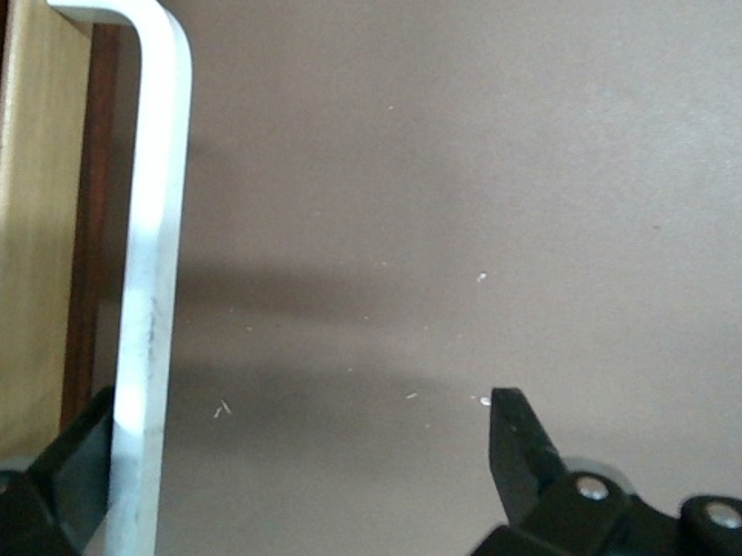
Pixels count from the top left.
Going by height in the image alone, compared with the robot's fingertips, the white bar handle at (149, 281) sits higher.
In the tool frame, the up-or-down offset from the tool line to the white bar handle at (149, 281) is 0.05m up.
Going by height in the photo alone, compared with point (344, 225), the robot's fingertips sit lower.
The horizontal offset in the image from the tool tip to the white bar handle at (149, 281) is 0.03m to the left.
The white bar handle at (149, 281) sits 0.13m from the camera.
